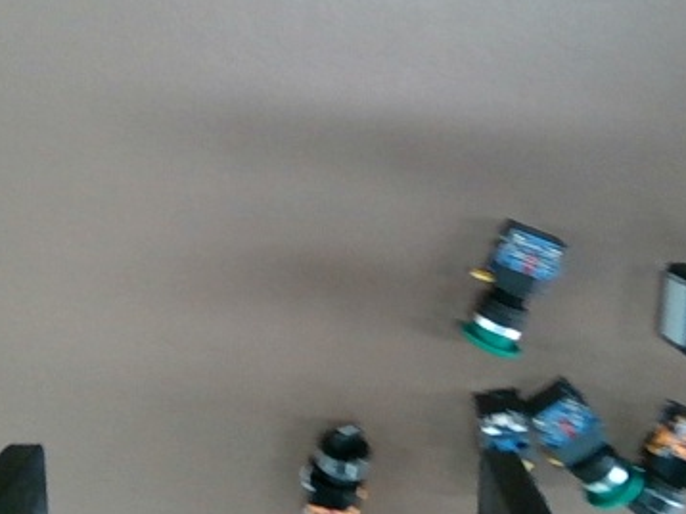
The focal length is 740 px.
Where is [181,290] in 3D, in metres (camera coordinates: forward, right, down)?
(0.488, -0.107, 0.022)

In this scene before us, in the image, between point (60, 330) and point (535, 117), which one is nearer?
point (535, 117)

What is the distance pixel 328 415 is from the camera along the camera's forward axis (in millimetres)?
509

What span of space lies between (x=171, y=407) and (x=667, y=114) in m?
0.370

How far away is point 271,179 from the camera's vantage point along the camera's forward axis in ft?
1.518

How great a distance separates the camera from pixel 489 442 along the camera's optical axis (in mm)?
473

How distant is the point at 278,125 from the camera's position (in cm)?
45.2

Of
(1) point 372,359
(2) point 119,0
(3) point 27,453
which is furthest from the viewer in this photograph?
(1) point 372,359

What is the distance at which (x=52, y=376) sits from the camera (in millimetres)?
513

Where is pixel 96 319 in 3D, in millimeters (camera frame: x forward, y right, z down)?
(498, -166, 42)

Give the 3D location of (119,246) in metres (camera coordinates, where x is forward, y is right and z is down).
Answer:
(0.481, -0.146, -0.007)

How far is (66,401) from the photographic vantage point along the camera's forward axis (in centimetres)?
51.8

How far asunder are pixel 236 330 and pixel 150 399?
0.266 feet

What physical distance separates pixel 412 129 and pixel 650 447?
0.256 meters

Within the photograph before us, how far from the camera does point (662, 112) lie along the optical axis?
43.8 centimetres

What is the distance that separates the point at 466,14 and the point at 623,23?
0.091 m

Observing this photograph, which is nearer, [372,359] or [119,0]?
[119,0]

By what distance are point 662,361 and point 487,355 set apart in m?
0.110

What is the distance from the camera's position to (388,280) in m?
0.478

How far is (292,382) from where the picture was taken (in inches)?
19.81

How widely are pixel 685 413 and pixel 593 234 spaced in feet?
0.423

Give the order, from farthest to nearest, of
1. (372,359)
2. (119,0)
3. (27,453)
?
(372,359)
(119,0)
(27,453)

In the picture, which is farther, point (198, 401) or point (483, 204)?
point (198, 401)
